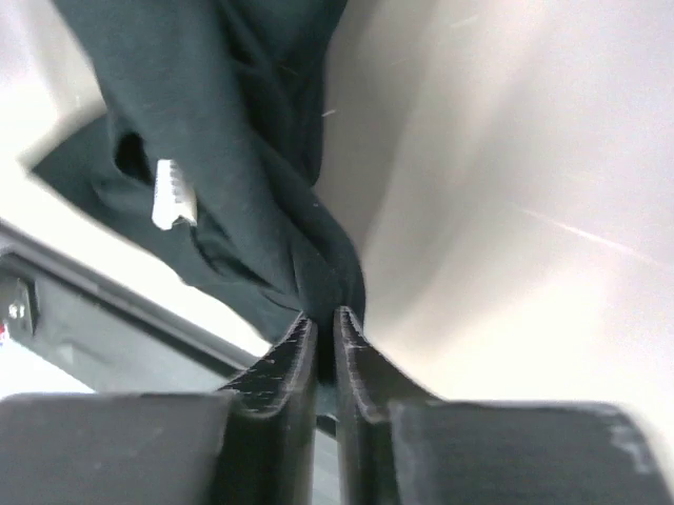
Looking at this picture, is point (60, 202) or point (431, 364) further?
point (60, 202)

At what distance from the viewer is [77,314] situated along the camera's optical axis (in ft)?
1.32

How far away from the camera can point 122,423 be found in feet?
0.10

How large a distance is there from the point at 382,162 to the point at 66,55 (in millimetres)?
244

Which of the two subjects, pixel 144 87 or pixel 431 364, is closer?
pixel 144 87

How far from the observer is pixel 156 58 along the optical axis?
16.0 cm

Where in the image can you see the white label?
[171,194]

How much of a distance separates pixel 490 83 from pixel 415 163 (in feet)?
0.18

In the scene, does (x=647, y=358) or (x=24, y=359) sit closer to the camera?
(x=647, y=358)

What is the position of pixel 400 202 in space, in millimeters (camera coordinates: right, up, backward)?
(38, 34, -250)

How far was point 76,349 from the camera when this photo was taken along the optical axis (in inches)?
16.82

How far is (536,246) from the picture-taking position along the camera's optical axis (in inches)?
9.12

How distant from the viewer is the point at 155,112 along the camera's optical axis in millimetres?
164

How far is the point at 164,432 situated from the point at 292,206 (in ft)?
0.46

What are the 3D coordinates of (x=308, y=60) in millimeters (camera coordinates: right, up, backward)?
(-15, 98, -203)

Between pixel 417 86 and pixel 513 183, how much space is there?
0.242 ft

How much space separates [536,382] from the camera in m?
0.27

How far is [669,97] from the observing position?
183 mm
